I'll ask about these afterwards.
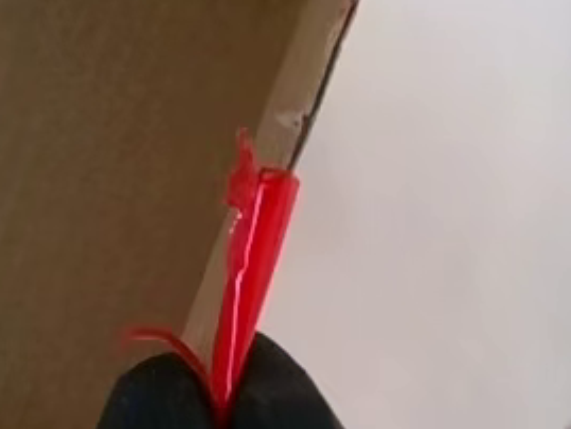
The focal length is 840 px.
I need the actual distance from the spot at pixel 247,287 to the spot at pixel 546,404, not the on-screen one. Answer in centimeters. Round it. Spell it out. Fourteen centimetres.
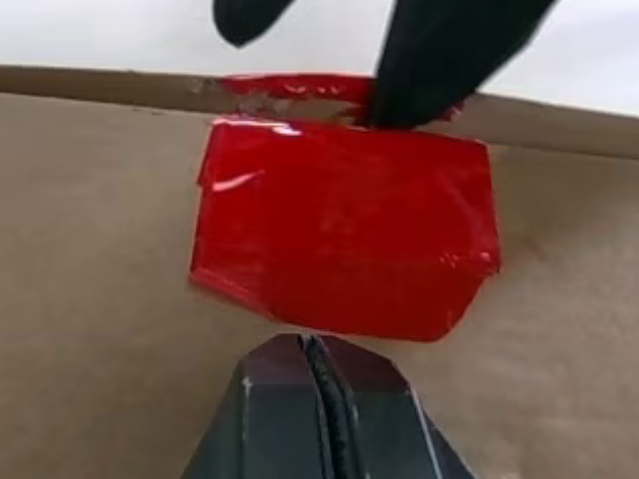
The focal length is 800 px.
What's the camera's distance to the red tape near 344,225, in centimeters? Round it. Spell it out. Eleven centimetres.
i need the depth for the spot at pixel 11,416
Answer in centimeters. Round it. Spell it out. Ten centimetres.
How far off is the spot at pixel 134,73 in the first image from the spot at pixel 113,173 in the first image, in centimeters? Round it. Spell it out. Two centimetres.
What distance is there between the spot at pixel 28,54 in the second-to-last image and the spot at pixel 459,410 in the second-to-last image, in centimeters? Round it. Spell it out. Thirteen centimetres.
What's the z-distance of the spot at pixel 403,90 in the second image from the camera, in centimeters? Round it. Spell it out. Fourteen centimetres.
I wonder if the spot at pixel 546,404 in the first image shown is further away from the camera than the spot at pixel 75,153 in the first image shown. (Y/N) Y.
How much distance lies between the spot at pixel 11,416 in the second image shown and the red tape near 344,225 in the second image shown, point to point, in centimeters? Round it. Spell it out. Five centimetres.
